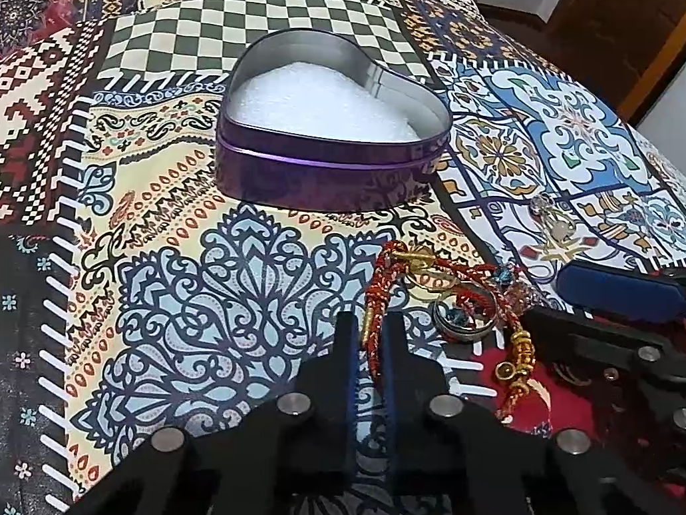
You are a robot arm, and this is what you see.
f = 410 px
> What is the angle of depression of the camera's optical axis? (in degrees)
55
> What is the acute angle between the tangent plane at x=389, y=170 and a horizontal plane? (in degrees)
82
